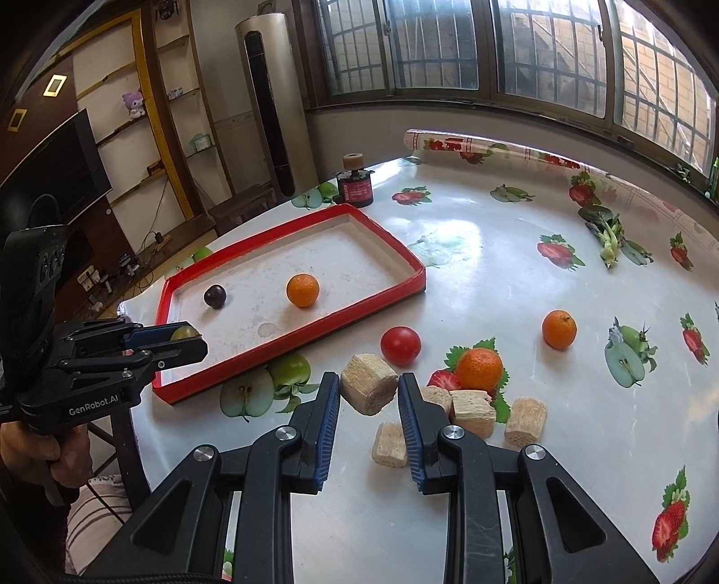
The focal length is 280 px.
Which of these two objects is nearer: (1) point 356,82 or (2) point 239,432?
(2) point 239,432

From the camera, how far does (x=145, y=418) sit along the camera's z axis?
20.6 cm

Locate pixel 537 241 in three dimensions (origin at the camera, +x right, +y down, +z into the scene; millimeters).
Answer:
(242, -96, 332)

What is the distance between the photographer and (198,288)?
1.128ft

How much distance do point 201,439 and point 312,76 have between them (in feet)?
7.484

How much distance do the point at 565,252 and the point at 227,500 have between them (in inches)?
16.93

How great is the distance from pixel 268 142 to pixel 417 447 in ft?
6.904

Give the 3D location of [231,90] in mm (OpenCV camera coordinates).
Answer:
(-1048, -1702, 1441)

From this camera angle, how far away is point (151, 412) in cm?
21.1

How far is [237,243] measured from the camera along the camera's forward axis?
0.356 metres

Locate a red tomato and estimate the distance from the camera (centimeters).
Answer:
(400, 345), 21.6 centimeters

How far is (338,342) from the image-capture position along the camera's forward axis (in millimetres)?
255

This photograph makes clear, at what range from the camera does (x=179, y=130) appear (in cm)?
132.0

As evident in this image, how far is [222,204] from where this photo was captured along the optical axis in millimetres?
1500

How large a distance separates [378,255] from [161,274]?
1720 mm

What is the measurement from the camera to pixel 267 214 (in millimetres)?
436

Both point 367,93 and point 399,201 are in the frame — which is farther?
point 367,93

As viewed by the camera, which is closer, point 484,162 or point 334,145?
point 484,162

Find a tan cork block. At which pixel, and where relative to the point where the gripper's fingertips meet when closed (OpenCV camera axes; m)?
[369,389], offset (0.000, -0.003, -0.015)
